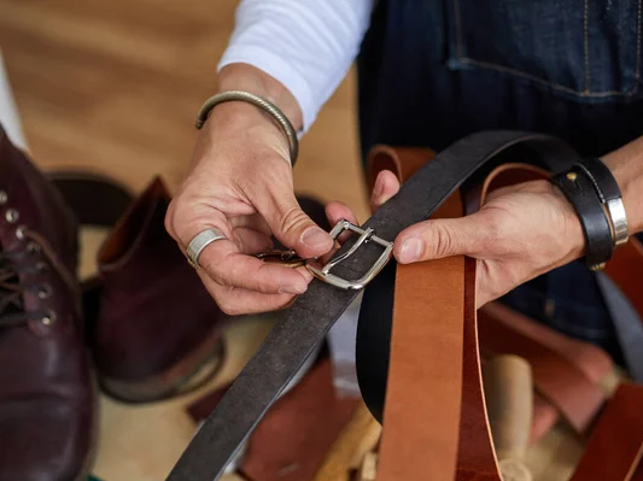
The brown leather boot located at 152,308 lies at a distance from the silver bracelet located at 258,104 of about 8 inches.
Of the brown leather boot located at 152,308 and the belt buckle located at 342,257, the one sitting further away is the brown leather boot.
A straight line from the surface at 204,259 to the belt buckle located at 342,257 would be 4 inches long.
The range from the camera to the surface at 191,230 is 29 inches.
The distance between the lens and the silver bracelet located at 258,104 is 31 inches.
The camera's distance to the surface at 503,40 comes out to 33 inches.
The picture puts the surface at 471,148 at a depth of 29 inches.
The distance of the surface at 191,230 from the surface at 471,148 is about 7 inches.
